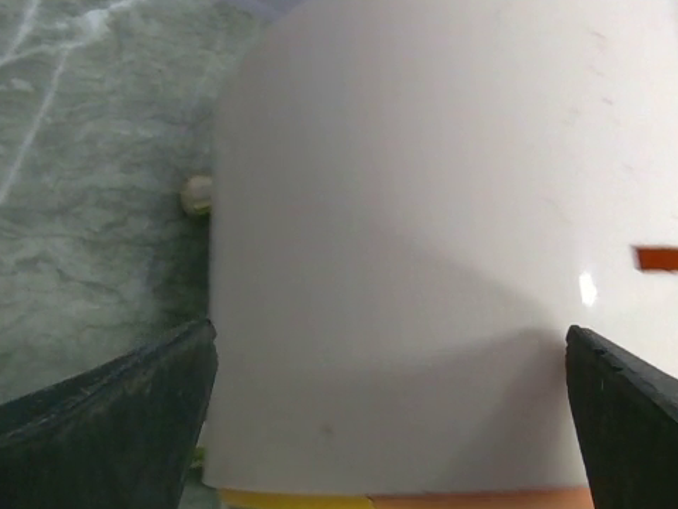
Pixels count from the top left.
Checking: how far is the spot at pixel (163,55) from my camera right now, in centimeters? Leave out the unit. 35
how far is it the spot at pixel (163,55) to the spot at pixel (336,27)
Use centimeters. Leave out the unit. 19
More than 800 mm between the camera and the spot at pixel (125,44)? no
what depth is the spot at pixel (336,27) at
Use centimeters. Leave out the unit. 20
